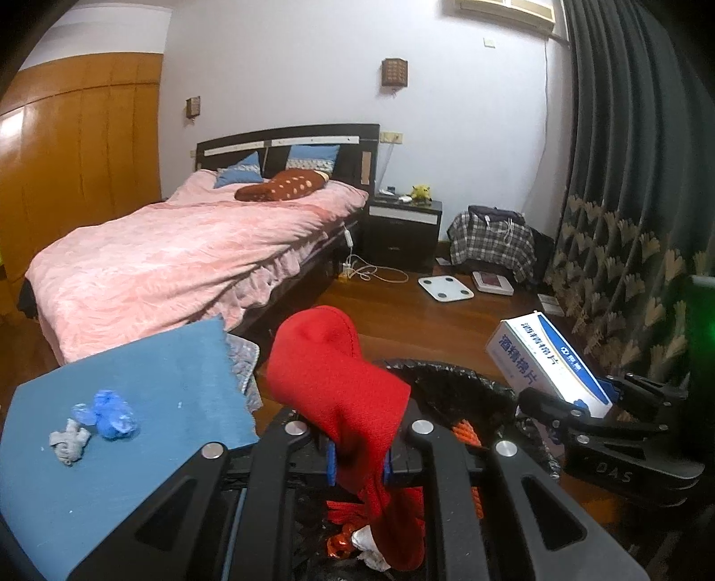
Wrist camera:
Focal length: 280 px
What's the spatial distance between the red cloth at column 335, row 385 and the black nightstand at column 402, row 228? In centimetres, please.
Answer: 176.3 cm
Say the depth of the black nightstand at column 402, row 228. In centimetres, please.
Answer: 174.1 cm
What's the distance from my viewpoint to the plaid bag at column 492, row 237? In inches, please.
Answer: 66.3 in
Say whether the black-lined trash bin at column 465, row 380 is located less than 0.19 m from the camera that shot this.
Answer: no
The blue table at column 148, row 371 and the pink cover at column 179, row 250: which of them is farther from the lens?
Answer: the pink cover
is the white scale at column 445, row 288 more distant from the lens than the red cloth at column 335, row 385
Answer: yes
